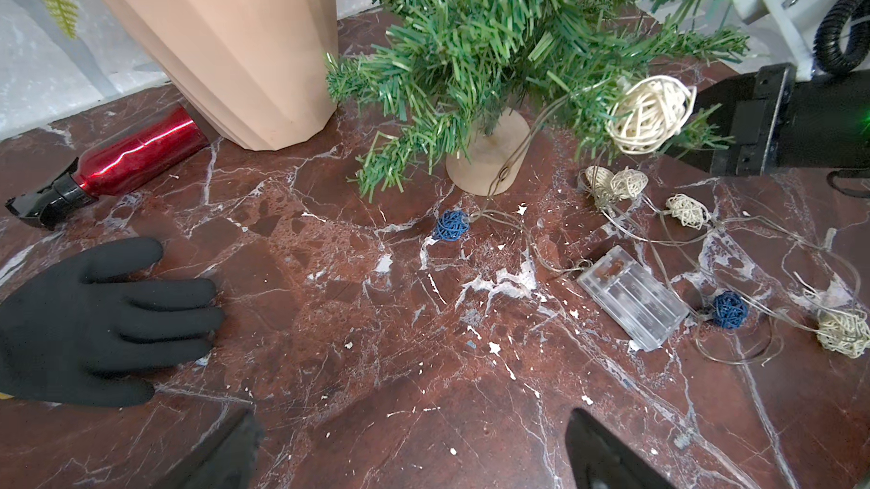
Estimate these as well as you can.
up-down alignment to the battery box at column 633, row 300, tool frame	8 centimeters down.
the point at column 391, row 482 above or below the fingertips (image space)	Below.
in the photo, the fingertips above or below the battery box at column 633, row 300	Below.
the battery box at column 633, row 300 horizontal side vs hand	Right.
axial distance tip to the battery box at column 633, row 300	17 centimeters.
